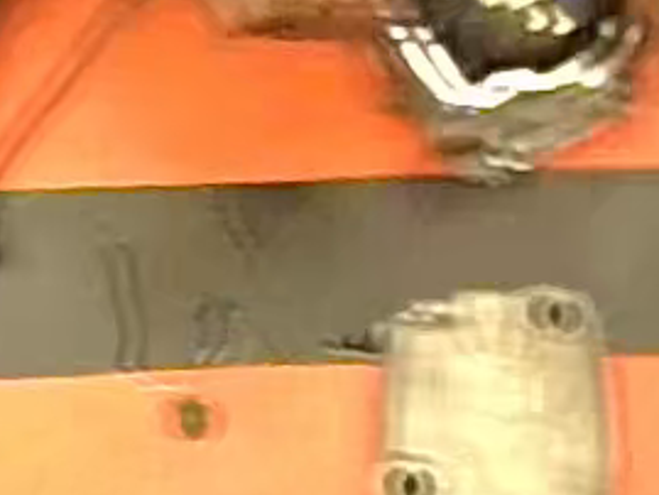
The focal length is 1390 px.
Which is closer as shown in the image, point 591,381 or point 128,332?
point 591,381

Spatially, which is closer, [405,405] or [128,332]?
[405,405]

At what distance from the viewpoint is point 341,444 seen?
62.5 centimetres

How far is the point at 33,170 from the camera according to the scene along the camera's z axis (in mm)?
683

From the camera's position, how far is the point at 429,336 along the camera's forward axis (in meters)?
0.605

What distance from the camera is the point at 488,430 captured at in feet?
1.918

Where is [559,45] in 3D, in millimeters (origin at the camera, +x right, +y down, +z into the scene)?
(105, -92, 649)

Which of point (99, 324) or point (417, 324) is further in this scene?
point (99, 324)

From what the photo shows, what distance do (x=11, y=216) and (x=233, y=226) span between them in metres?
0.109

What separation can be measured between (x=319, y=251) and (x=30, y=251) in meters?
0.142

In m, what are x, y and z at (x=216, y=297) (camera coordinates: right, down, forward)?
(-0.055, 0.025, 0.683)

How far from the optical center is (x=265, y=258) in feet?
2.257

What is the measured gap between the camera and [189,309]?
678 mm

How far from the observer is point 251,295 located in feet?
2.248

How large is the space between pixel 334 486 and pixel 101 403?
11.3cm

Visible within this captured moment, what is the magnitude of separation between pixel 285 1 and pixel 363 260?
0.597ft

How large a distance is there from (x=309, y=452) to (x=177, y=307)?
0.104m

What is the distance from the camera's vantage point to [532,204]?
2.253 ft

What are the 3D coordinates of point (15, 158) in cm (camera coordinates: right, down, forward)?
(-15.4, -4.4, 67.9)

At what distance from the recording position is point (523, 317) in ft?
1.985

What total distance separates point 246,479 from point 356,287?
0.116 meters
